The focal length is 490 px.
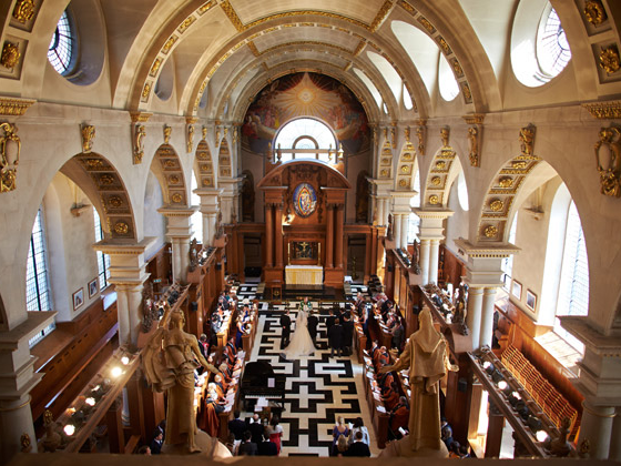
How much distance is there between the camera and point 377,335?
17.8 metres

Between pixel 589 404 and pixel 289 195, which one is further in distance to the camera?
pixel 289 195

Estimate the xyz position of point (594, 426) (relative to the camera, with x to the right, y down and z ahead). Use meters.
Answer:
(3.98, 2.71, 6.96)

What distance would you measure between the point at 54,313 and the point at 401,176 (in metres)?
15.4

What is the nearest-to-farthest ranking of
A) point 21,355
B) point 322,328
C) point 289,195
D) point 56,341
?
point 21,355 < point 56,341 < point 322,328 < point 289,195

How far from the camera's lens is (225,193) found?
24.6m

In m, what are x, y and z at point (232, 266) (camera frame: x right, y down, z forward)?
(-4.15, 1.79, 25.88)

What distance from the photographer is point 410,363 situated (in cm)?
680

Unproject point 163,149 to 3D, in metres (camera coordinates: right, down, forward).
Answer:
(-4.34, -2.47, 14.38)

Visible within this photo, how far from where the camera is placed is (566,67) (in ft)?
25.6

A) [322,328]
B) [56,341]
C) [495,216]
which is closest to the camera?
[495,216]

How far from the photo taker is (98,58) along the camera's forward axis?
9.71 metres

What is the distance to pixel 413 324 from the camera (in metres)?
17.4

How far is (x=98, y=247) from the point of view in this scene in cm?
1134

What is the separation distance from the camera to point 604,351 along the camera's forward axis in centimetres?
647

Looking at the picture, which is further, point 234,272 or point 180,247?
point 234,272

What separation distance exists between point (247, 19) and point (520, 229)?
1057 centimetres

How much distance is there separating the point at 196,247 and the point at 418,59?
9.97 meters

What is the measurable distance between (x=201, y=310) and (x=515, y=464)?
14.0 meters

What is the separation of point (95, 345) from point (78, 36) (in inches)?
390

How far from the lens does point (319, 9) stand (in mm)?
14753

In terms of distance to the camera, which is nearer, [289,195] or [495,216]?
[495,216]

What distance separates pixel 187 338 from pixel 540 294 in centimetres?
1095
